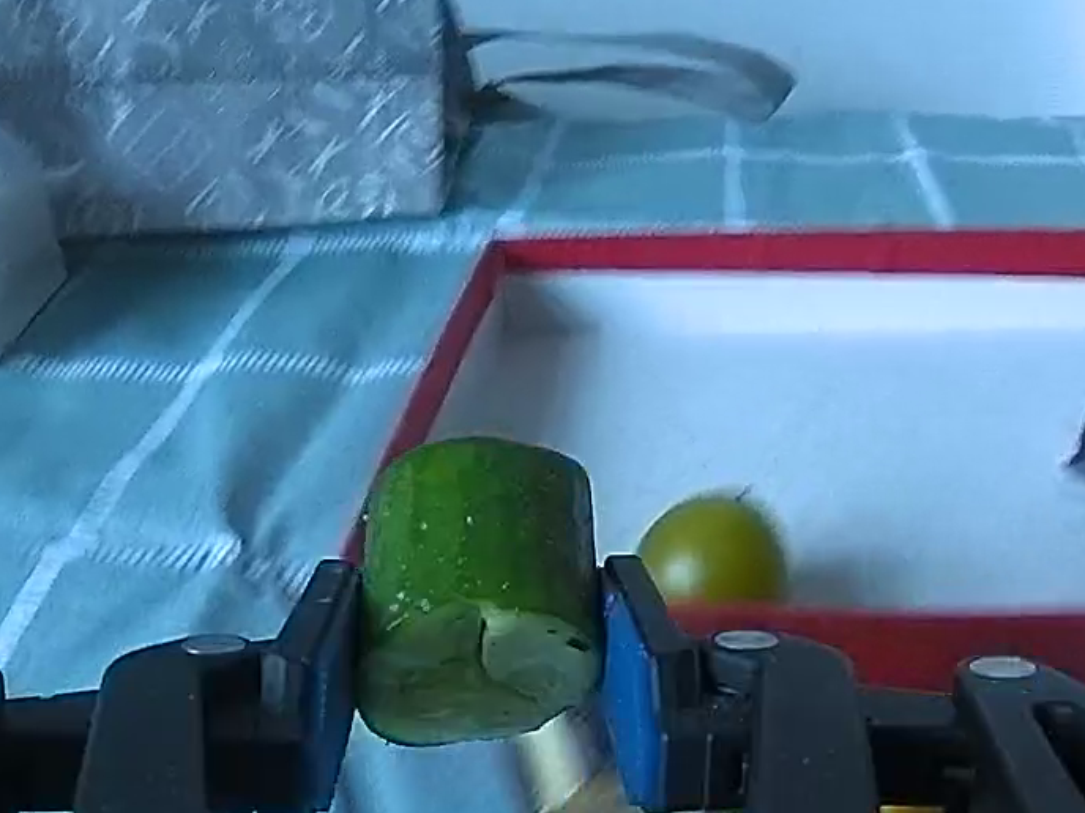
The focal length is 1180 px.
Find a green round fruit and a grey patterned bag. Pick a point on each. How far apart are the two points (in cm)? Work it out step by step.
Green round fruit: at (713, 547), depth ≈ 24.0 cm
Grey patterned bag: at (188, 84), depth ≈ 49.6 cm
Gap in the image plane ≈ 22.8 cm
Depth gap = 49.6 − 24.0 = 25.6 cm
Straight-line distance = √(gap in the image plane² + depth gap²) = √(22.8² + 25.6²) = 34.3 cm
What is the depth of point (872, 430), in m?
0.327
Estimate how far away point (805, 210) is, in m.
0.483
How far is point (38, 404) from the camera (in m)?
0.387
